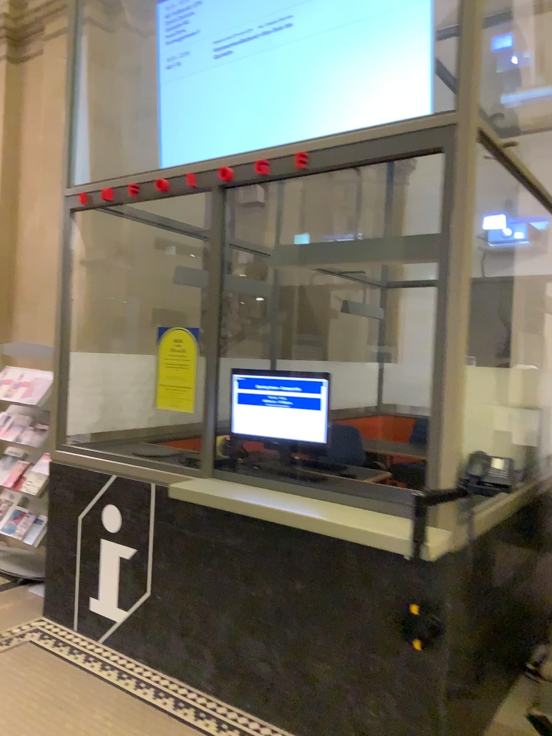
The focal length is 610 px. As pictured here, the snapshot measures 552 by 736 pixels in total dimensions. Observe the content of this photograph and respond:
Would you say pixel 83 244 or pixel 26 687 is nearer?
pixel 26 687

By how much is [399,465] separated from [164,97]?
257 centimetres

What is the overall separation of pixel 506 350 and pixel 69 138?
273cm

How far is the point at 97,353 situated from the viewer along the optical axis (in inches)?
154

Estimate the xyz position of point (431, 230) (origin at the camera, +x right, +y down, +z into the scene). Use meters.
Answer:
(0.68, -0.57, 2.67)

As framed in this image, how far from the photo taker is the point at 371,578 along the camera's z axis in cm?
239

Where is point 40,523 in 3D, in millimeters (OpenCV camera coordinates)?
(-1651, 1149, 4301)

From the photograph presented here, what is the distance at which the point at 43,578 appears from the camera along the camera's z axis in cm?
367

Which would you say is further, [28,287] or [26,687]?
[28,287]

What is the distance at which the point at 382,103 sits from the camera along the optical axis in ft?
9.44

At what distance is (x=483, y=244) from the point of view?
111 inches

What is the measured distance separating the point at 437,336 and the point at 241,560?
134cm

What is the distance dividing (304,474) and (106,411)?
1.65 m

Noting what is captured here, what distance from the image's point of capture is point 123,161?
4.56 m

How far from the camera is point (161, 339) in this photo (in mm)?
3135

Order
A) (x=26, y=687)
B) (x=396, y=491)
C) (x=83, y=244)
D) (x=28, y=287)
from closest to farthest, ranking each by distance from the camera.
(x=396, y=491) < (x=26, y=687) < (x=83, y=244) < (x=28, y=287)

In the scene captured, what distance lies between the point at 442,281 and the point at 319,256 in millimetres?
877

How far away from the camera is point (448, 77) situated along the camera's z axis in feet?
7.46

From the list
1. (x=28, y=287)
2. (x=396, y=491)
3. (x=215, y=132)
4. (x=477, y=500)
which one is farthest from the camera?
(x=28, y=287)

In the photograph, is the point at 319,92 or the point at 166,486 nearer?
the point at 166,486

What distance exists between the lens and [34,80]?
15.6ft

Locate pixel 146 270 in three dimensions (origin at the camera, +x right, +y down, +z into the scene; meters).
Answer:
(-0.95, -0.66, 4.53)

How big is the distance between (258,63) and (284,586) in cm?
266
